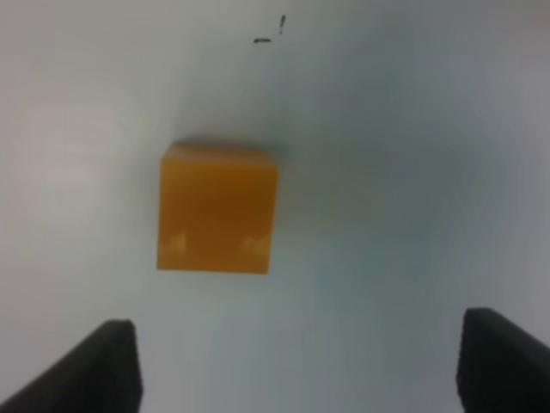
The Euclidean distance from the gripper fingertips to the orange cube is 67 millimetres.
